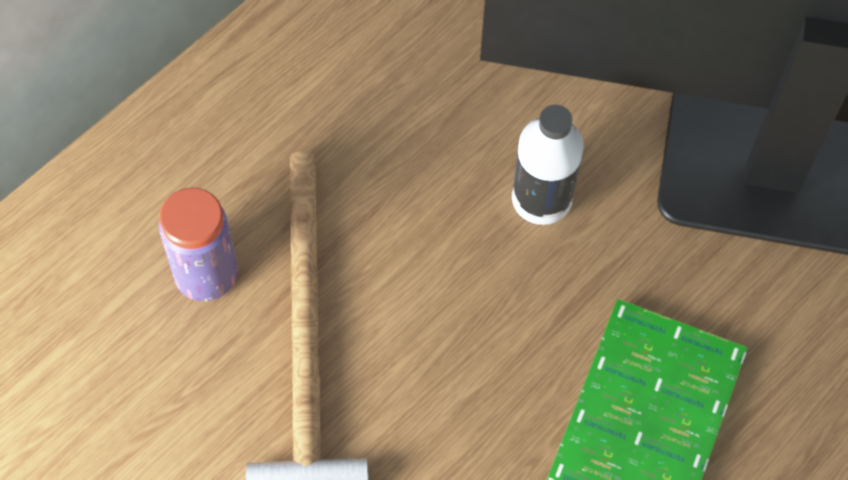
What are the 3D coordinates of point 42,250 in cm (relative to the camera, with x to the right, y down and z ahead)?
(-37.5, 1.0, 163.4)

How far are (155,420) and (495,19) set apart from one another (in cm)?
49.0

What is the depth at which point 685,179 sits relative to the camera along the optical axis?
1.665 meters

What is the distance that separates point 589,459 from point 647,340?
0.133m

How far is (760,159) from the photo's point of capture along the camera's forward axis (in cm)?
161.4

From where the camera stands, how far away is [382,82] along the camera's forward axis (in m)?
1.719

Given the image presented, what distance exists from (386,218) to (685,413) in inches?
13.78

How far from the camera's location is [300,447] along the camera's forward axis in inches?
60.15

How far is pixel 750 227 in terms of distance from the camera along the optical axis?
1643mm

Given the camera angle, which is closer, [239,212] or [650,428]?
[650,428]

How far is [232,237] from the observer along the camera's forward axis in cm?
164.3

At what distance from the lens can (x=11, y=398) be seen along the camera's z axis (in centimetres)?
157.0

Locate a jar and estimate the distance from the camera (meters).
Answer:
[198,244], 1.497 meters

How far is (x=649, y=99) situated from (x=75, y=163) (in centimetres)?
58.8

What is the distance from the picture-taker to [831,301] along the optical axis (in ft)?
5.322

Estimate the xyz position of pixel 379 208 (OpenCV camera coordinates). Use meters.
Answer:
(-0.044, -0.031, 1.658)

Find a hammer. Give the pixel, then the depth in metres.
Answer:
[305, 345], 1.569 metres
